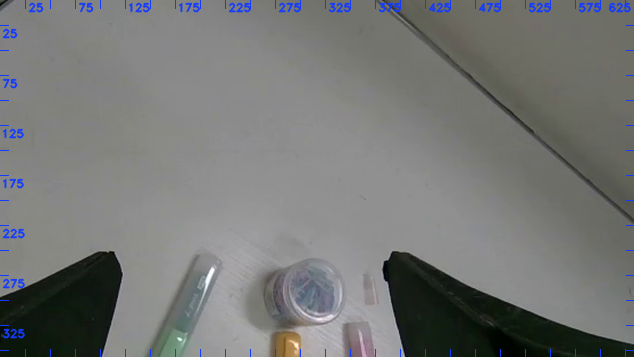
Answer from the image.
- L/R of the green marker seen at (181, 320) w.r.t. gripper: Left.
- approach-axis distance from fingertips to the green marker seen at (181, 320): 8.7 cm.
